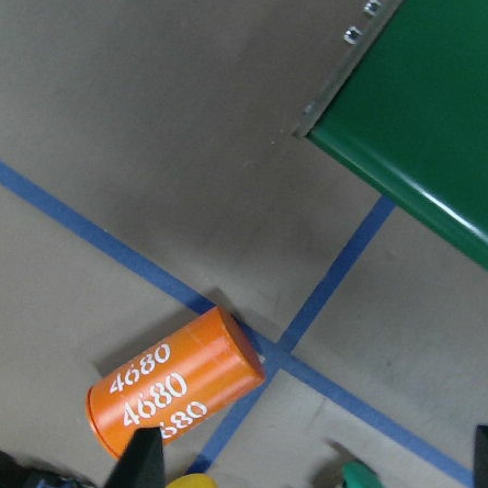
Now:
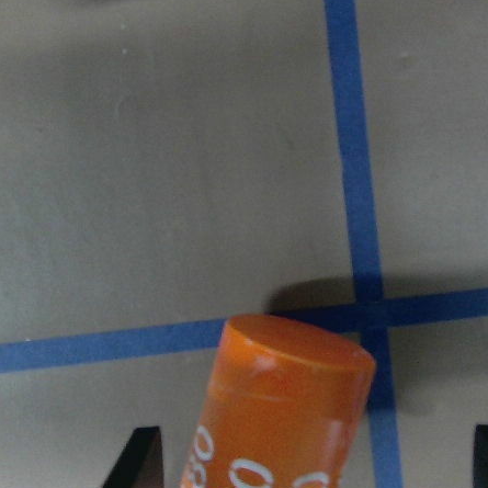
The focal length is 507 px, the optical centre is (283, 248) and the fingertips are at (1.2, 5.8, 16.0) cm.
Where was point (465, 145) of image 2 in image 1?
[384, 314]
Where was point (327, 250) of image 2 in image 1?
[282, 309]
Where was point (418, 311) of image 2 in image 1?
[300, 372]
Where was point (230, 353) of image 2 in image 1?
[208, 324]
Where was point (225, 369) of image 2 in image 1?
[199, 327]
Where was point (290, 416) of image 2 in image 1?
[213, 371]
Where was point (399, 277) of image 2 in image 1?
[305, 349]
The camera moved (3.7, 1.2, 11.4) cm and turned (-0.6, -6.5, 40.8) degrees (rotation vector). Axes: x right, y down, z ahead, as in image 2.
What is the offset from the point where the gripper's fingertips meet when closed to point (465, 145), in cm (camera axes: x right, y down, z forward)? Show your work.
Same point in image 1: (384, 314)
Lens distortion: small
Without the rotation = (384, 314) rotated by (0.6, 6.5, -40.8) degrees = (458, 206)
Disparity in y = 206 - 145 = 61 px
Pixels from centre = 206 - 248 = -42 px
Depth = (focal length · move down - pixels from centre · move ahead) / disparity = (507 · 1.2 - (-42) · 11.4) / 61 = (608.4 - (-478.8)) / 61 = 1087.2 / 61 = 17.8 cm
Right of the camera = (x - centre x) · depth / focal length = (465 - 283) · 17.8 / 507 = 6.4 cm
Down from the camera = (y - centre y) · depth / focal length = (145 - 248) · 17.8 / 507 = -3.6 cm
Offset = (right, down, depth) - fingertips = (6.4, -3.6, 17.8) - (1.2, 5.8, 16.0) = (5.2, -9.4, 1.8) cm
Between the fingers? no
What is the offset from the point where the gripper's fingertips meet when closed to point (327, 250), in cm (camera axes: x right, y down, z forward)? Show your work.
Same point in image 1: (282, 309)
Lens distortion: small
Without the rotation = (282, 309) rotated by (0.6, 6.5, -40.8) degrees = (374, 271)
Disparity in x = 374 - 327 = 47 px
Pixels from centre = 374 - 283 = 91 px
Depth = (focal length · move right - pixels from centre · move ahead) / disparity = (507 · 3.7 - 91 · 11.4) / 47 = (1875.9 - 1037.4) / 47 = 838.5 / 47 = 17.8 cm
Right of the camera = (x - centre x) · depth / focal length = (327 - 283) · 17.8 / 507 = 1.5 cm
Down from the camera = (y - centre y) · depth / focal length = (250 - 248) · 17.8 / 507 = 0.1 cm
Offset = (right, down, depth) - fingertips = (1.5, 0.1, 17.8) - (1.2, 5.8, 16.0) = (0.3, -5.7, 1.8) cm
Between the fingers? no
